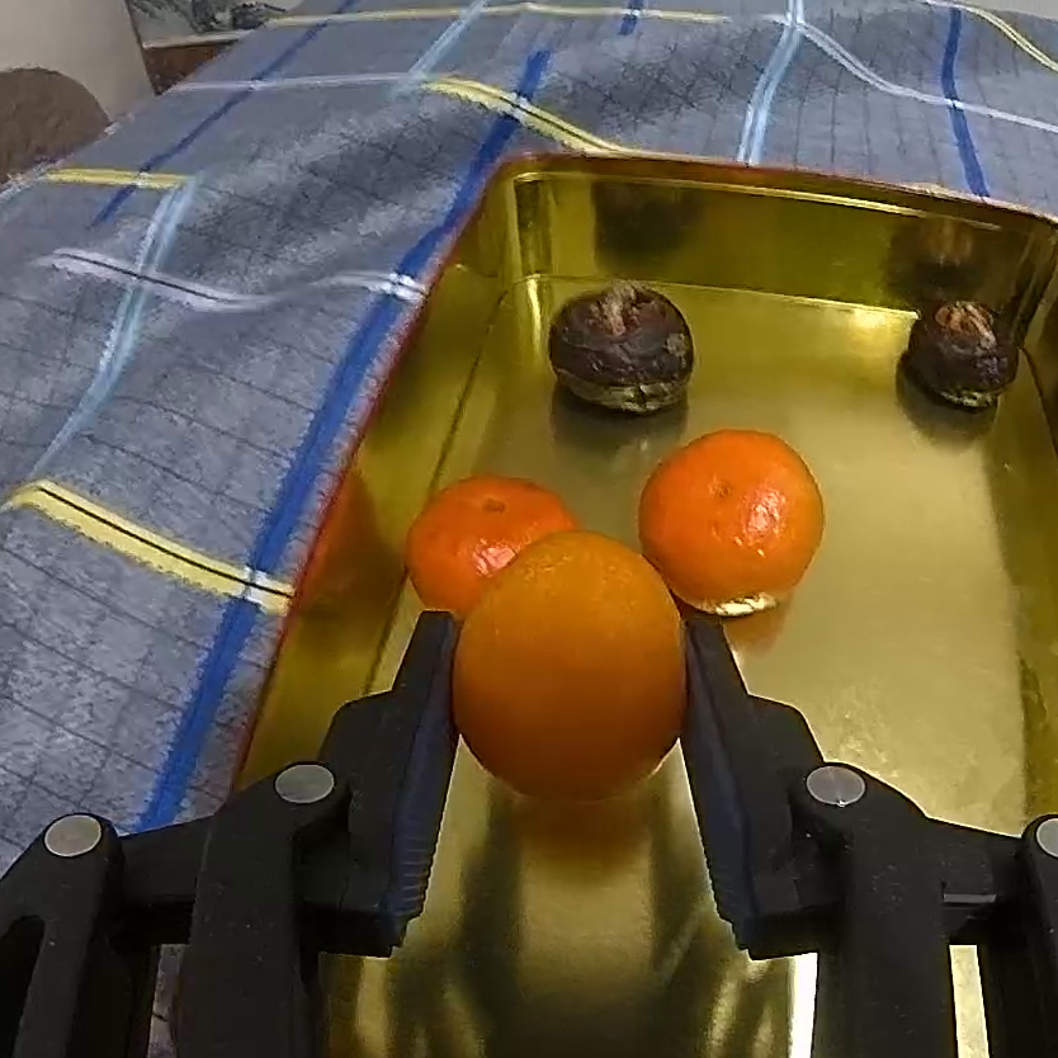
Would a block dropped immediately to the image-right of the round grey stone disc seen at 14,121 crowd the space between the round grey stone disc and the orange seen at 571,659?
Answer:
yes
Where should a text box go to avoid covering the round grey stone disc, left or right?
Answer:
right
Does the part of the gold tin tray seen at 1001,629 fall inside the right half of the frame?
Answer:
yes
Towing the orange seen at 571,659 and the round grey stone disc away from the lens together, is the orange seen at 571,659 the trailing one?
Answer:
yes
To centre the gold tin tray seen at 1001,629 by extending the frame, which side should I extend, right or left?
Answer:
right
